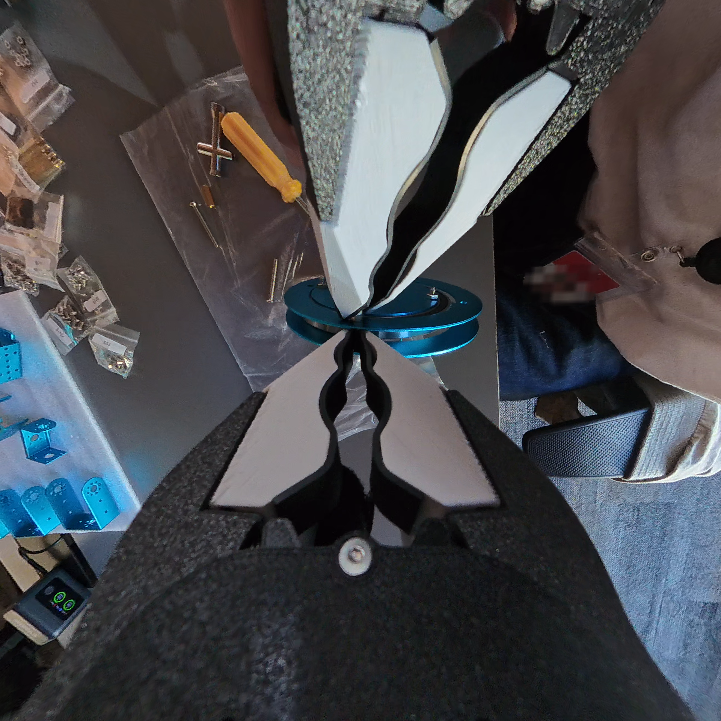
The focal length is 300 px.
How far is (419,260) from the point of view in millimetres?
116

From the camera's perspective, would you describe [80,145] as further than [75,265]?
No

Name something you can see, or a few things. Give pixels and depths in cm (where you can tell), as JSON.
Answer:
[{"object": "grey table", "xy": [136, 253], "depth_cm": 27.2}, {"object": "clear plastic sheet", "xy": [187, 163]}]

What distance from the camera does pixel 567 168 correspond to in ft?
1.040

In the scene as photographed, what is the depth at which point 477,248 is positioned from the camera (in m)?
0.229

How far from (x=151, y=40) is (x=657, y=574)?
6.439 ft

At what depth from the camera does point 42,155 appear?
9.87 inches

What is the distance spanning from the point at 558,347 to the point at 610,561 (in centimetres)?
138.9

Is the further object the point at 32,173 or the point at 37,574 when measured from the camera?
the point at 37,574

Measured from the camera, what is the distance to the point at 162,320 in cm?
29.1

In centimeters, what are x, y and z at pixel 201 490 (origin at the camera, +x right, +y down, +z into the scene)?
(-3.5, 2.8, 6.6)

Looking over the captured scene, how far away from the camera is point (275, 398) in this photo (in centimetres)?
9.2

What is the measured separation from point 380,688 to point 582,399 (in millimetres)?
513

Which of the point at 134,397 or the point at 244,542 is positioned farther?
the point at 134,397

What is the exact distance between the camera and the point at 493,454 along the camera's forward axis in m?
0.074

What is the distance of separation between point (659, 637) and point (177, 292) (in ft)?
7.102

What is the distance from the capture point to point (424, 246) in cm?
11.1

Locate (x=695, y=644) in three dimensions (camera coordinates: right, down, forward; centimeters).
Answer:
(141.6, 120.2, 127.8)
